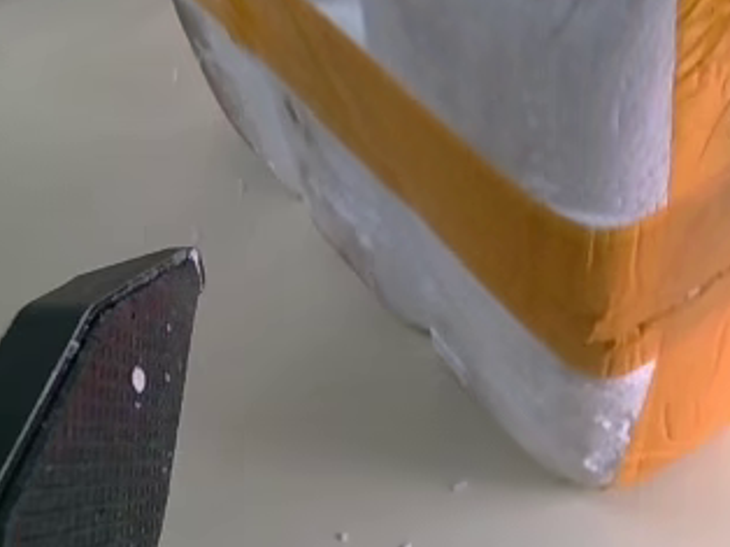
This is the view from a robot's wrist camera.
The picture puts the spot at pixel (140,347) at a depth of 9 cm.
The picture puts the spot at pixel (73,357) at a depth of 7 cm.
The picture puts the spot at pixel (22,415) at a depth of 7 cm.
